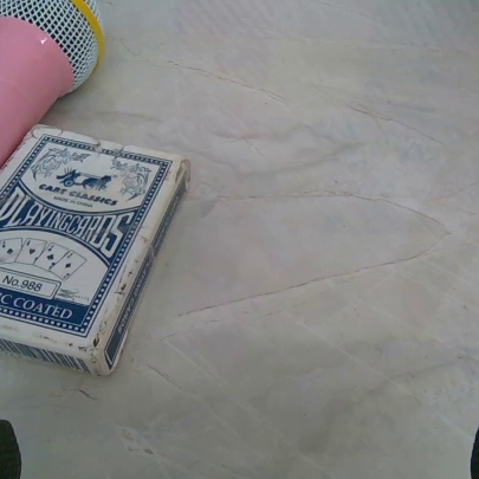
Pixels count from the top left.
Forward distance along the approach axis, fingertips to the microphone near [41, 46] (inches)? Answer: About 5.8 in along the axis.
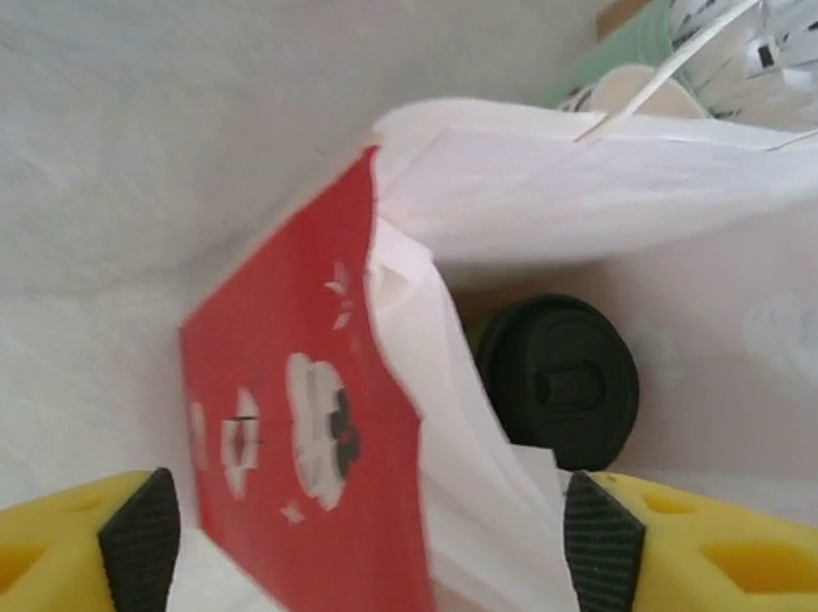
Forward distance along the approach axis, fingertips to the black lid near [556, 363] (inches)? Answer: About 6.8 in along the axis.
